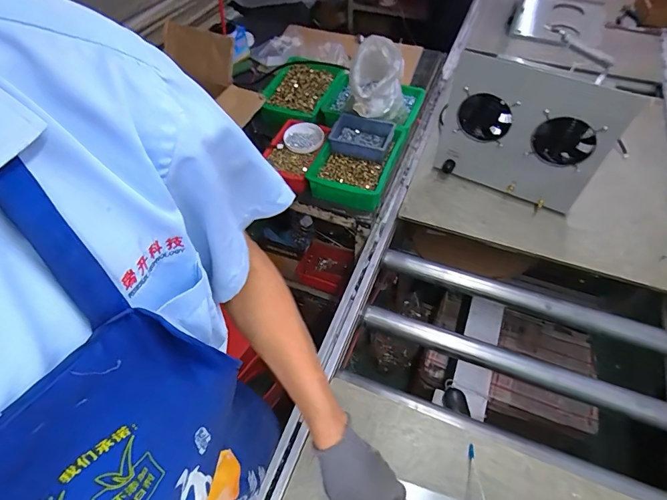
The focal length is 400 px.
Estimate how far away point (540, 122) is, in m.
0.818
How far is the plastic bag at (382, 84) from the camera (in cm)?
97.9
